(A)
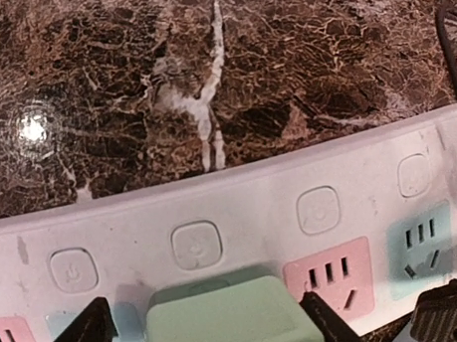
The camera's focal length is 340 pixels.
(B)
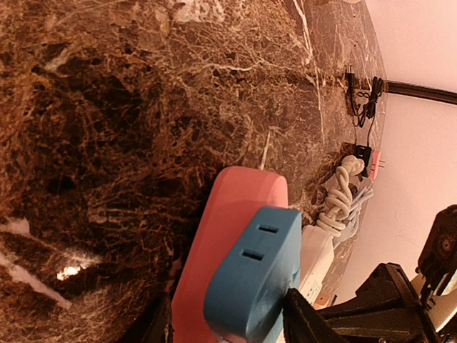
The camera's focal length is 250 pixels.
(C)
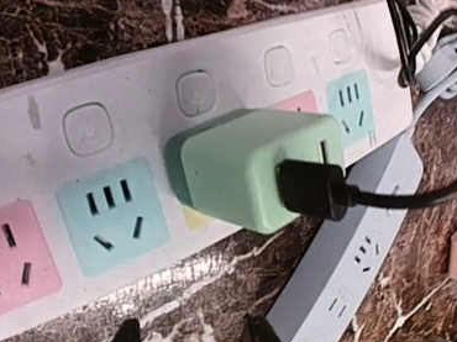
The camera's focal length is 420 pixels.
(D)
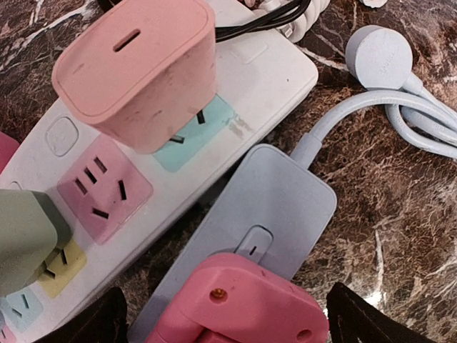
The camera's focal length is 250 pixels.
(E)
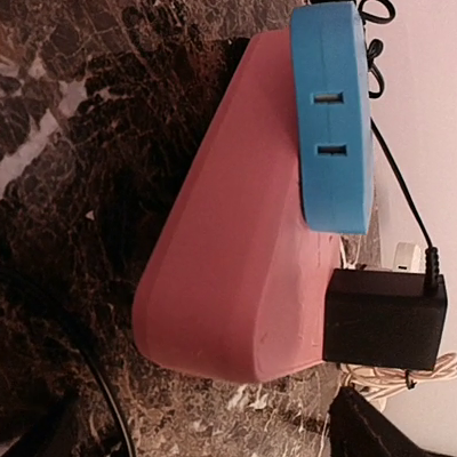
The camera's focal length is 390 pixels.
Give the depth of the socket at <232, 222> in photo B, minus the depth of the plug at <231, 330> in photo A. 0.036 metres
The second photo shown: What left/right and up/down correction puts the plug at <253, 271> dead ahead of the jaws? 0.007 metres to the right; 0.030 metres up
